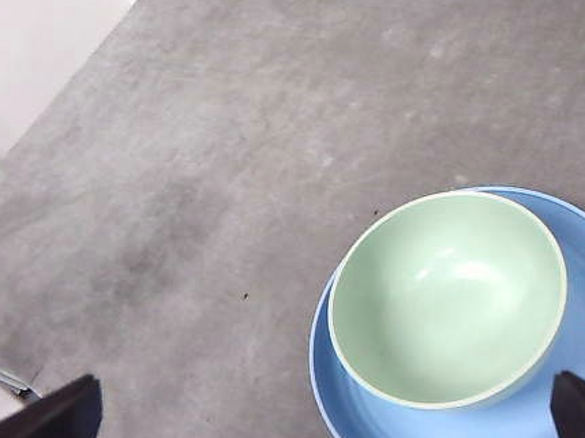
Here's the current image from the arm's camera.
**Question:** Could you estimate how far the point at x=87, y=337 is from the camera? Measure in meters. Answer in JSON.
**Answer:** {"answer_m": 0.539}

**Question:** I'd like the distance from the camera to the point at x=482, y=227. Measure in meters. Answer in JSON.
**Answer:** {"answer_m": 0.374}

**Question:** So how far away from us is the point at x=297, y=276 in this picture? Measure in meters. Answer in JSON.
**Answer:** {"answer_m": 0.467}

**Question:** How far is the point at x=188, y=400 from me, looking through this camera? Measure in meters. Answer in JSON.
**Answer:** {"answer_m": 0.450}

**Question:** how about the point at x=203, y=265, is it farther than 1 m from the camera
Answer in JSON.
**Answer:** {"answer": false}

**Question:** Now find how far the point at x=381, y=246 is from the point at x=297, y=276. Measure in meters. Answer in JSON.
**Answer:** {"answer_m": 0.097}

